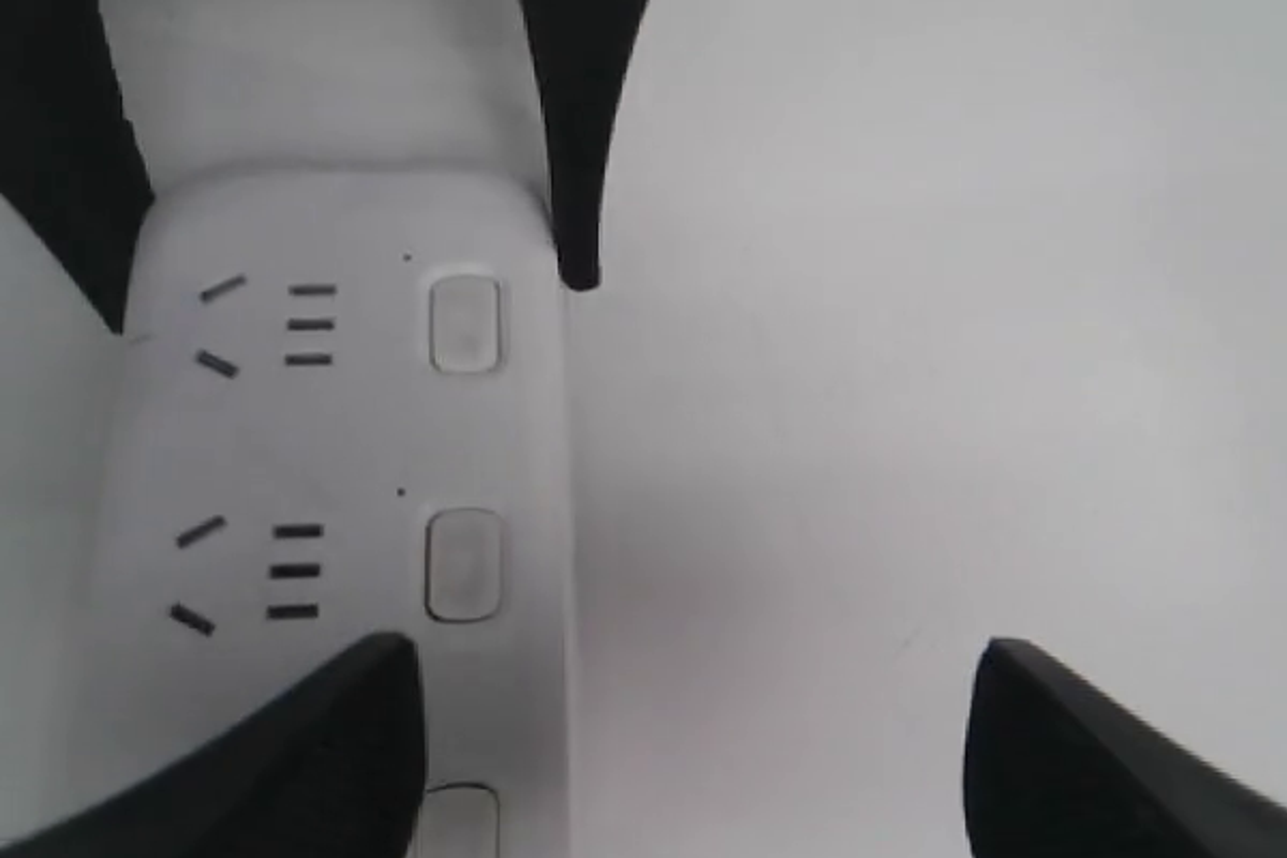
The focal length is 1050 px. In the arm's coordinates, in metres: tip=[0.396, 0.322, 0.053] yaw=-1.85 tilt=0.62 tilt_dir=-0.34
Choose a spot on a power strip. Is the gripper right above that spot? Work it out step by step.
Power strip: at (339, 440)
Where the gripper would land: (666, 756)
Error right in the picture ~ -0.054 m
Error up in the picture ~ 0.048 m
Picture right, in the arm's axes = (cos(yaw), sin(yaw)) = (cos(-1.85), sin(-1.85)) = (-0.276, -0.961)
Picture up, in the arm's axes = (-sin(yaw), cos(yaw)) = (0.961, -0.276)
Move = error right * picture right + error up * picture up = -0.054 * (-0.276, -0.961) + 0.048 * (0.961, -0.276) = (0.061, 0.039) m
New position = tip + move = (0.396, 0.322) + (0.061, 0.039) = (0.457, 0.361) m
Distance to move = sqrt(0.061**2 + 0.039**2) = 0.072 m
Lined up (within 0.02 m)? 0.072 >= 0.02, so no
